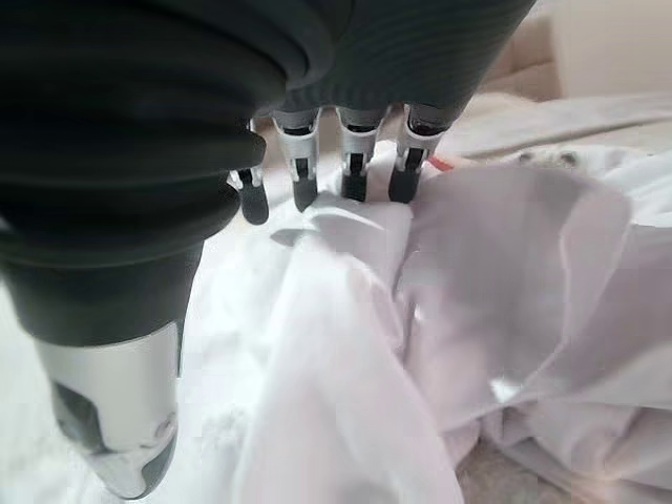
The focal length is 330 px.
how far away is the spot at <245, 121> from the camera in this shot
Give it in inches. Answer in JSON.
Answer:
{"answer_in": 2.5}
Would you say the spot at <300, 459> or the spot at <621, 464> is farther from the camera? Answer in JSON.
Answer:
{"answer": "spot at <621, 464>"}
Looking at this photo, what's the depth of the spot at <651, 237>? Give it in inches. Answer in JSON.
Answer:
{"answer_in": 4.6}
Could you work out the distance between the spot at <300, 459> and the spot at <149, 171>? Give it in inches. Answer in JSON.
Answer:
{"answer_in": 3.2}
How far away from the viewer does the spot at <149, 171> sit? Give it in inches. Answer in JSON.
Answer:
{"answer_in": 2.0}
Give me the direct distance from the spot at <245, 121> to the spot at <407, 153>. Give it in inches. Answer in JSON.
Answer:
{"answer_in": 3.1}
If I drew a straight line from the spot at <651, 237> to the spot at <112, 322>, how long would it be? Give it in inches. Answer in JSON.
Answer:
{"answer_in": 6.6}
